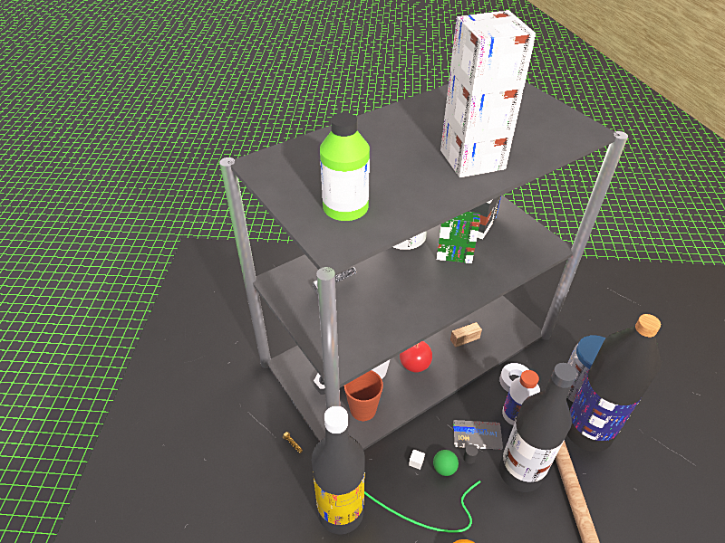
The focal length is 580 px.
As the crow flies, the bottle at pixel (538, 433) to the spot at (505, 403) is 0.22 meters.
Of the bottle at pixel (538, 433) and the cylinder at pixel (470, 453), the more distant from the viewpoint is the cylinder.
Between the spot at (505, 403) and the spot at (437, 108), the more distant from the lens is the spot at (505, 403).
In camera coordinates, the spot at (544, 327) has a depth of 1.19 meters.
